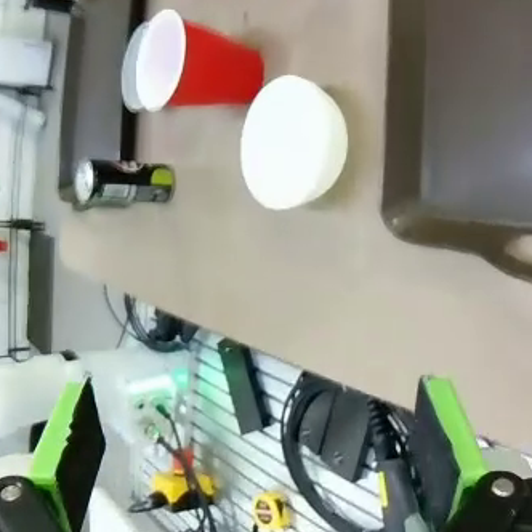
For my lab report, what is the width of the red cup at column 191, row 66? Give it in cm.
7.7 centimeters

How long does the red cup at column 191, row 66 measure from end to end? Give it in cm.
12.8 centimeters

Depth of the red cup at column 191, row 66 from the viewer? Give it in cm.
52.1 centimeters

